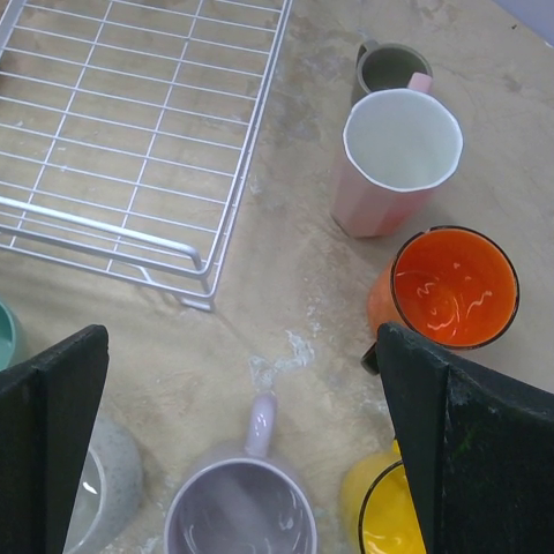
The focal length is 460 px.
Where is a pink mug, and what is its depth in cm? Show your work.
Pixel: (402, 137)
Edge pixels: (331, 212), (440, 103)
Span in pixels = √((440 − 331)² + (212 − 103)²) = 154 px
Real span ≈ 11.3 cm
Distance = focal length × real span ÷ span in pixels = 460 × 11.3 ÷ 154 = 33.8 cm
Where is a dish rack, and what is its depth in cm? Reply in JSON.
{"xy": [106, 120], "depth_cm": 44.3}
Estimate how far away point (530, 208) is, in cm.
41.7
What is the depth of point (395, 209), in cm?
32.4
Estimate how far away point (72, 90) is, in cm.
45.8
